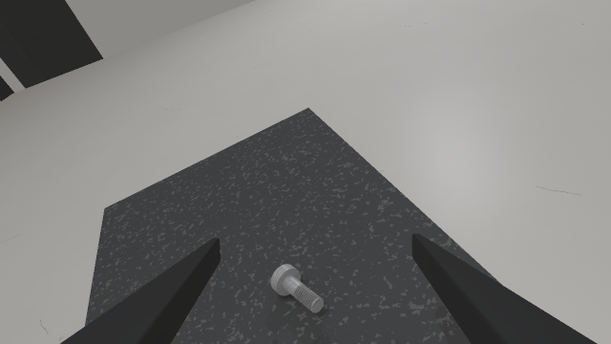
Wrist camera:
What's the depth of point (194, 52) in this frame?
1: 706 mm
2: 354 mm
1: 706 mm
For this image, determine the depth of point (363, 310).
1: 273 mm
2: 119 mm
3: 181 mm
3: 181 mm
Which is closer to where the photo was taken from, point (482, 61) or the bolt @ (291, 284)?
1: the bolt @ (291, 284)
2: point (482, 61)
1: the bolt @ (291, 284)
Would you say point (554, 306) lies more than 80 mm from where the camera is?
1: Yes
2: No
1: Yes
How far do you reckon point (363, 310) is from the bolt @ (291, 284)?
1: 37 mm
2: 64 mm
1: 37 mm
